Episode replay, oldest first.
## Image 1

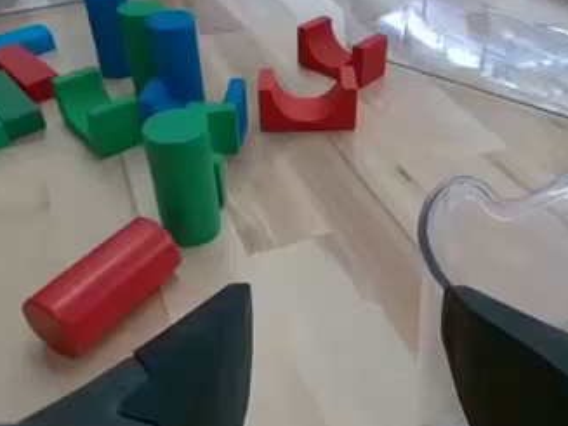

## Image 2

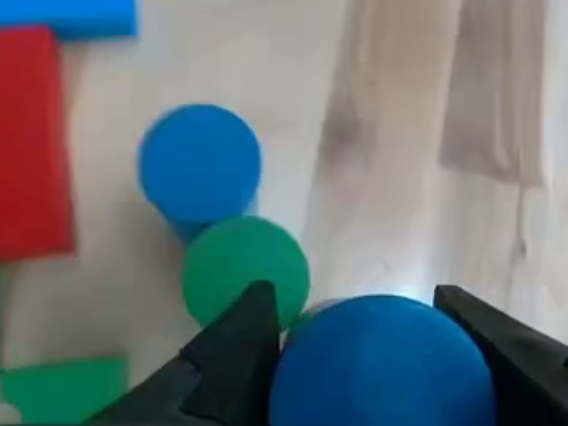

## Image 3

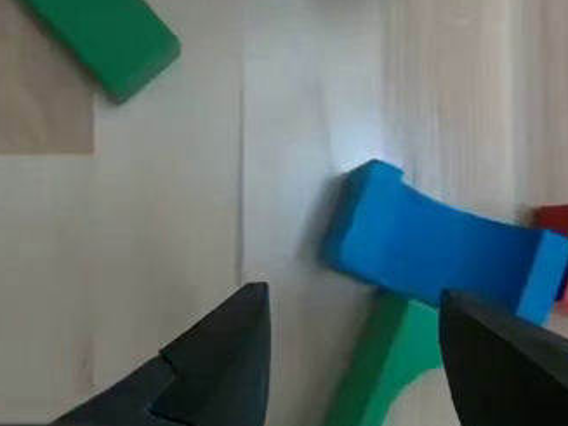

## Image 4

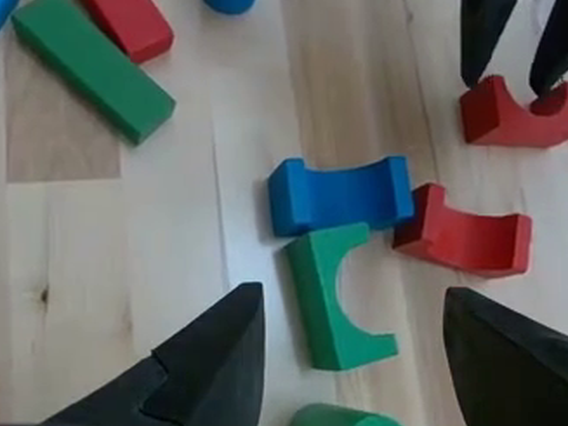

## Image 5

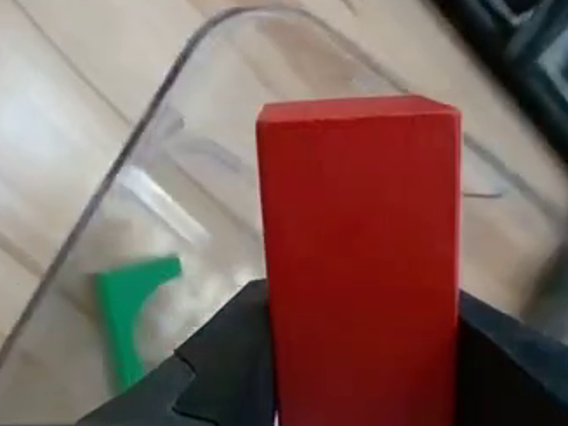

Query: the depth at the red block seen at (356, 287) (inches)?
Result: 3.3
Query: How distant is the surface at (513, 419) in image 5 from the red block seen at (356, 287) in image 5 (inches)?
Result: 1.1
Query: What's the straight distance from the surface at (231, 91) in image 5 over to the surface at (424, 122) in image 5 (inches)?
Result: 7.8
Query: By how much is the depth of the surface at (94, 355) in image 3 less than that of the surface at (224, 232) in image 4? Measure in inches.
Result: 3.8
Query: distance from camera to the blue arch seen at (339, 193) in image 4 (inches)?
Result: 10.6
